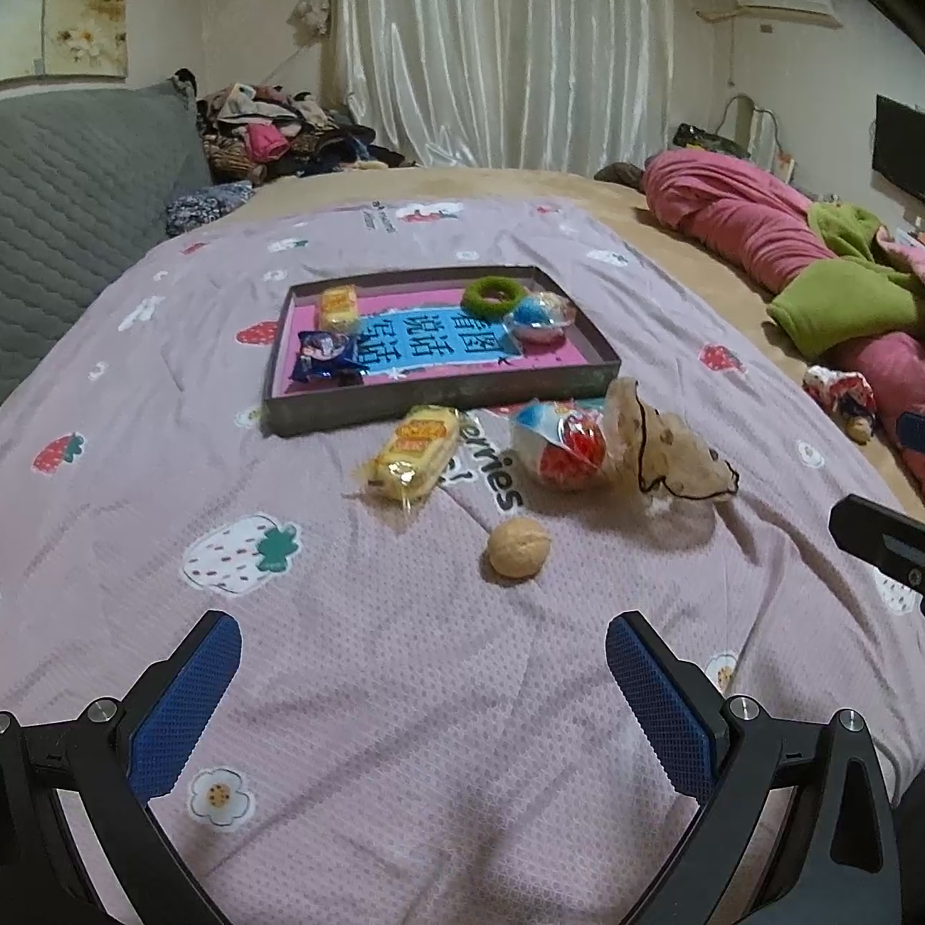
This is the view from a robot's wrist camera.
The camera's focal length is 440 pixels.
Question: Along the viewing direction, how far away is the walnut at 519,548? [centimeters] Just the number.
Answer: 22.7

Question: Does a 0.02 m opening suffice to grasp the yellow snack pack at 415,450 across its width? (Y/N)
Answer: N.

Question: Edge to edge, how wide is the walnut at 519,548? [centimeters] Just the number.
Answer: 3.5

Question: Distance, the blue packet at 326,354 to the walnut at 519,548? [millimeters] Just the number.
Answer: 243

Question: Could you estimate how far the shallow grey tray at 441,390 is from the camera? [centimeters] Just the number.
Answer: 34.0

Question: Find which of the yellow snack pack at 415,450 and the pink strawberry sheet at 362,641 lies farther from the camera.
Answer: yellow snack pack

